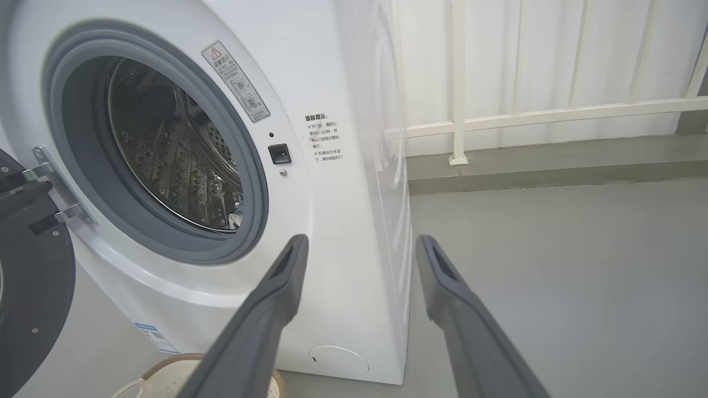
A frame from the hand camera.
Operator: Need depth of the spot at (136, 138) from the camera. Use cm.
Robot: The spot at (136, 138) sits about 47.8 cm away.
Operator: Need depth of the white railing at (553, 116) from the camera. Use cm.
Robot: The white railing at (553, 116) sits about 85.9 cm away.
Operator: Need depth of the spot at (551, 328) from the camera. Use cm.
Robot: The spot at (551, 328) sits about 49.2 cm away.
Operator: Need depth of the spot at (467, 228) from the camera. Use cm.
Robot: The spot at (467, 228) sits about 79.6 cm away.
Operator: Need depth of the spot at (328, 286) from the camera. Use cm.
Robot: The spot at (328, 286) sits about 34.5 cm away.
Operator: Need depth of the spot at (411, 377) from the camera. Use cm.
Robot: The spot at (411, 377) sits about 46.5 cm away.
